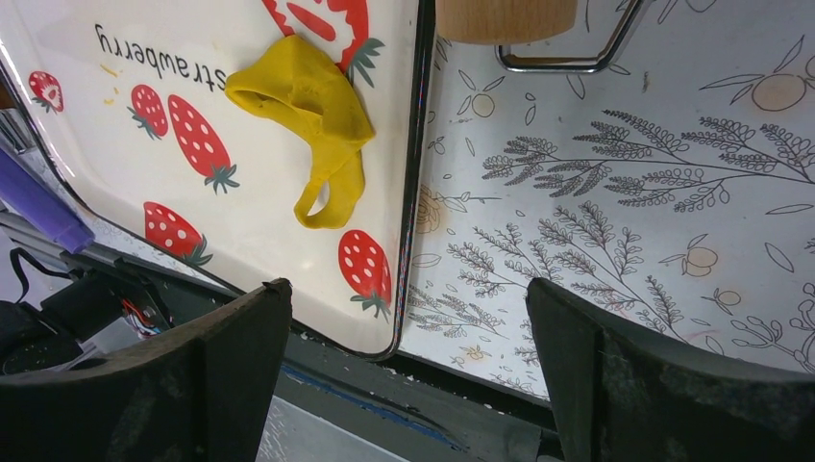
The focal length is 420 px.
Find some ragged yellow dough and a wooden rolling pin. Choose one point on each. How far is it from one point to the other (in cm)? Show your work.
Ragged yellow dough: at (292, 89), depth ≈ 19.1 cm
Wooden rolling pin: at (474, 21), depth ≈ 10.9 cm
Gap in the image plane ≈ 7.2 cm
Depth gap = 19.1 − 10.9 = 8.2 cm
Distance = √(gap in the image plane² + depth gap²) = √(7.2² + 8.2²) = 10.9 cm
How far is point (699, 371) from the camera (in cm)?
6.6
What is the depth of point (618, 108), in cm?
14.0
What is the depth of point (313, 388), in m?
0.379
